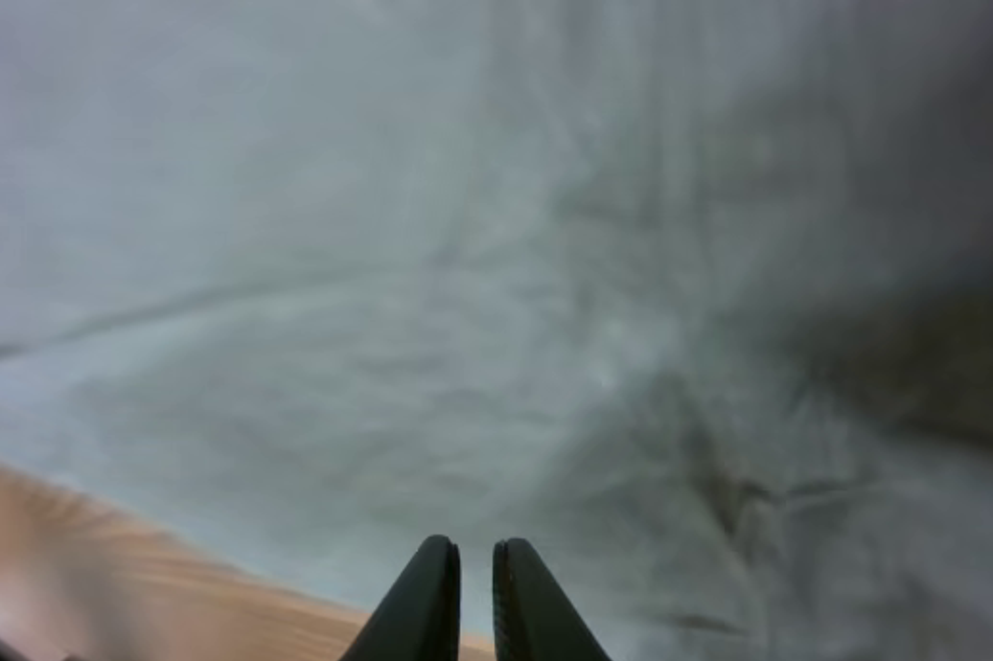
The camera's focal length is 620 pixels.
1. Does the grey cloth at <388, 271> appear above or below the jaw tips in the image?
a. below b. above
b. above
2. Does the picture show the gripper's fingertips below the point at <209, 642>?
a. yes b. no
b. no
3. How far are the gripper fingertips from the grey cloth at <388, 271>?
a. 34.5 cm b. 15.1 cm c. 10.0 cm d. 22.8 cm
c. 10.0 cm
